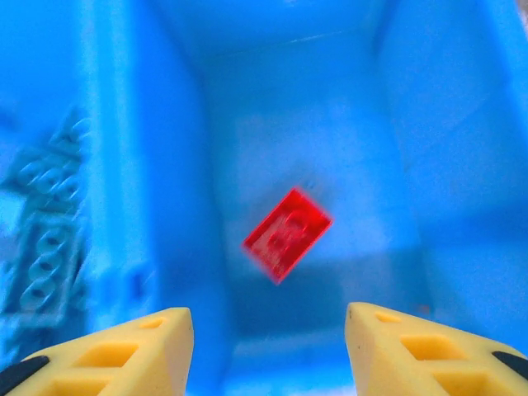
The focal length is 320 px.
- the studs-up red lego side-to-side offset from the jaws: right by 1.3 cm
- claw alignment to the blue bin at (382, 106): right by 7.9 cm and up by 3.5 cm
- fingers to the studs-up red lego forward along the approach axis: 10.5 cm
